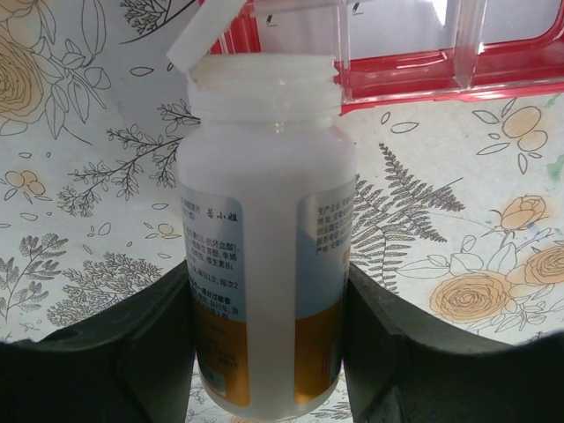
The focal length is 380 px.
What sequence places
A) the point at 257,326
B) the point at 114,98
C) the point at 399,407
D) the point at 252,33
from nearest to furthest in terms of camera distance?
the point at 399,407
the point at 257,326
the point at 252,33
the point at 114,98

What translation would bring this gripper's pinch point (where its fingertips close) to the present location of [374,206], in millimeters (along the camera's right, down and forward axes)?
(45, -22, 17)

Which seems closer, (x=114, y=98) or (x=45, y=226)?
(x=114, y=98)

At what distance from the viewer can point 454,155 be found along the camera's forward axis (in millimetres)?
148

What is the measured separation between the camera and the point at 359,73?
124 millimetres

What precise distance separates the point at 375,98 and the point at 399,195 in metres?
0.052

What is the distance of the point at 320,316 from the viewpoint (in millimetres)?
103

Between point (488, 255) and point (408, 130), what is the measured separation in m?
0.079

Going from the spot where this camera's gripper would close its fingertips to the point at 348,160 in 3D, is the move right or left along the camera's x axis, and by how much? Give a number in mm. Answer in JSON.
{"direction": "right", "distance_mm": 22}

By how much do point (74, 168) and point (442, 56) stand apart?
15.3 centimetres

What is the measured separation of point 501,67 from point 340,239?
0.073 meters

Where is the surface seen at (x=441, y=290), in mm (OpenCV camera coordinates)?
(82, 41, 196)

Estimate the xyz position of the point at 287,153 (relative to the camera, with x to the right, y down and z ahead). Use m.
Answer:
(0.001, -0.013, 0.085)

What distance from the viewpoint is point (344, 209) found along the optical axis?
0.098 m

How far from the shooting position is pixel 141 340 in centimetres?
7.4

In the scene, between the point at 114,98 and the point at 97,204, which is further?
the point at 97,204

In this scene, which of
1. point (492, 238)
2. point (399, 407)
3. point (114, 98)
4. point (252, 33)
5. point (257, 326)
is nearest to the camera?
point (399, 407)

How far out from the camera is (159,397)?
3.39 inches

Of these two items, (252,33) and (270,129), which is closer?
(270,129)

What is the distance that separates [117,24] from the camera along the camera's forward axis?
12.7 centimetres

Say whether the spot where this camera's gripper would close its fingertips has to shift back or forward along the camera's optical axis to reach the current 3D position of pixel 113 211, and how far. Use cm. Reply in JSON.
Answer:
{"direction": "forward", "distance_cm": 3.1}

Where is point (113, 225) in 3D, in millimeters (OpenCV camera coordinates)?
(-84, 7, 186)

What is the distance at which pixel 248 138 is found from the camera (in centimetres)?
8.5

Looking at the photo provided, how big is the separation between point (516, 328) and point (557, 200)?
90 mm

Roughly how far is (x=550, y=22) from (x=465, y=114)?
3.5 cm

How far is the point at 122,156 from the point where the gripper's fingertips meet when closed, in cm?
7.7

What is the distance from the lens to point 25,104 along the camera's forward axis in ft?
0.487
